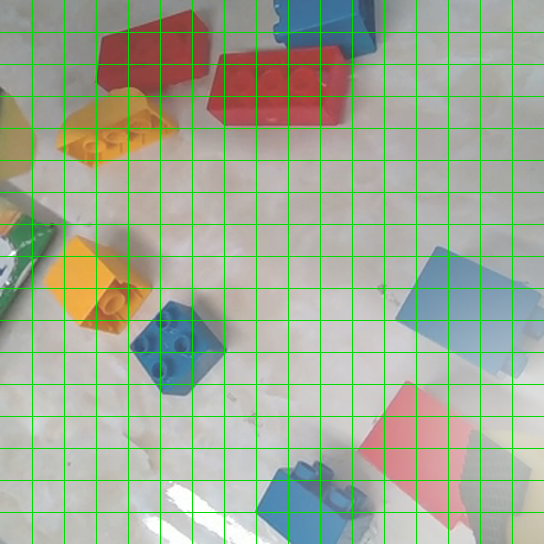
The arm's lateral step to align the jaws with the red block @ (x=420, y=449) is 6.7 centimetres to the right.
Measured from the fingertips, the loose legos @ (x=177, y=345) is 17.5 centimetres away.
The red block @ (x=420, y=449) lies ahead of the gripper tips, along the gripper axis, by 7.7 centimetres.
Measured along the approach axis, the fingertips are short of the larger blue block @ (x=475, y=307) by 10.1 centimetres.
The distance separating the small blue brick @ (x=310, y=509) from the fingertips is 13.2 centimetres.
